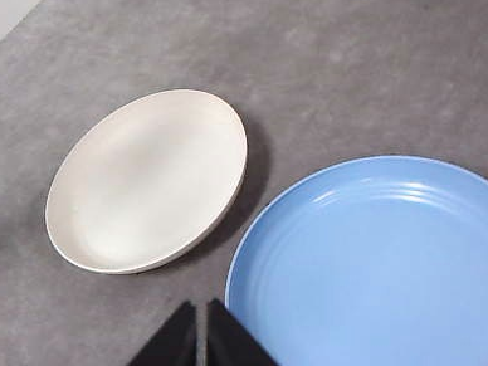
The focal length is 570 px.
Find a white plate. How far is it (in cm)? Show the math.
Location: (151, 179)
Edges: (70, 260), (227, 103)
Span in pixels = √((227 - 70)² + (260 - 103)²) = 222 px
Actual span ≈ 19.6 cm
Distance = focal length × actual span / span in pixels = 570 × 19.6 / 222 = 50.3 cm
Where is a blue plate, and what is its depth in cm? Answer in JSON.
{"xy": [394, 279], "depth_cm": 37.4}
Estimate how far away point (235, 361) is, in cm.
9.3
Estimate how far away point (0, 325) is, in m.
0.498
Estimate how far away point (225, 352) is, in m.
0.096
